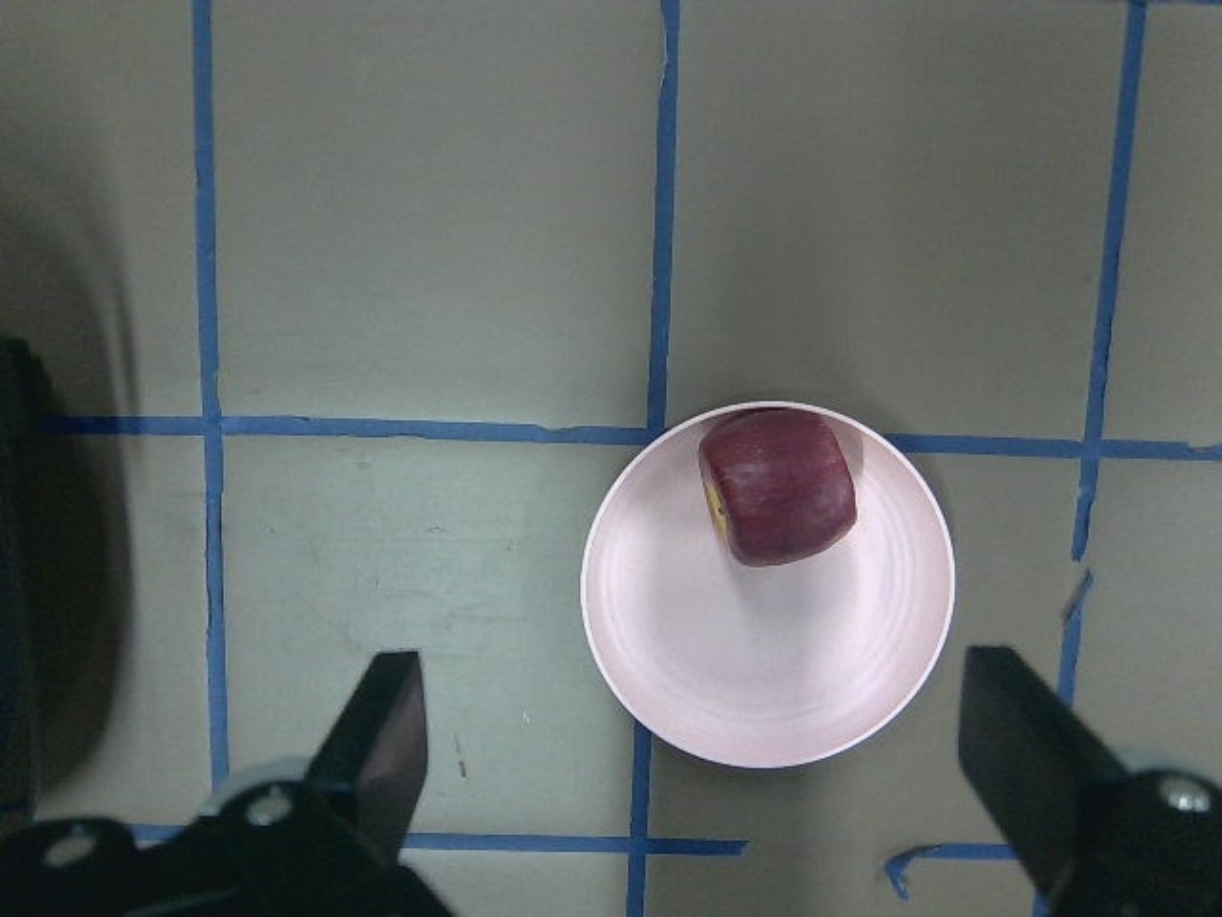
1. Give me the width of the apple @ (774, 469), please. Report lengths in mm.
About 67 millimeters across.
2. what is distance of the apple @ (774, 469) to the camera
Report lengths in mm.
Depth: 417 millimeters.
